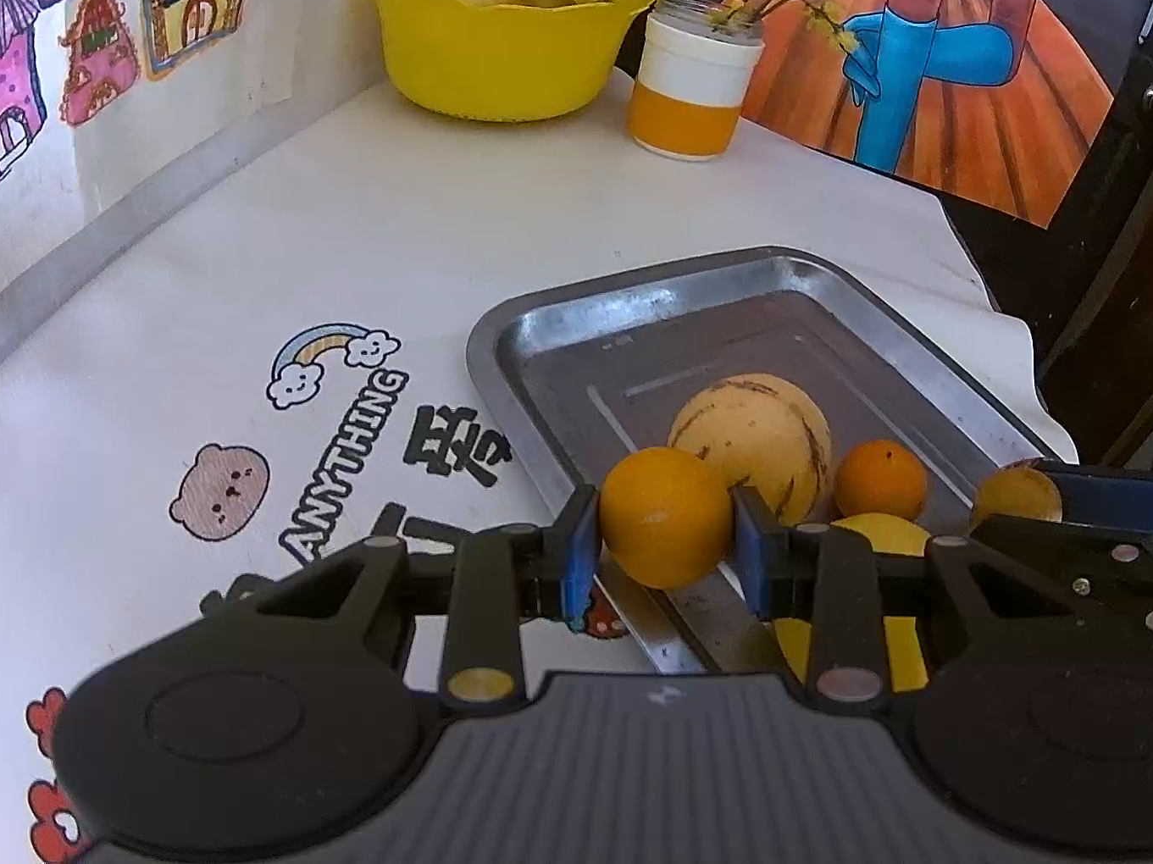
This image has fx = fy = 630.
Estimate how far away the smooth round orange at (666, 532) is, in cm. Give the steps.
Actual size: about 3.2 cm
Endpoints: (666, 447), (666, 589)
Size in pixels = 589 - 447 = 142 px
Depth = focal length * actual size / size in pixels = 630 * 3.2 / 142 = 14.2 cm
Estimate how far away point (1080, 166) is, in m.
0.76
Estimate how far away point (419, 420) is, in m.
0.20
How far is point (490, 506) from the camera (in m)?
0.19
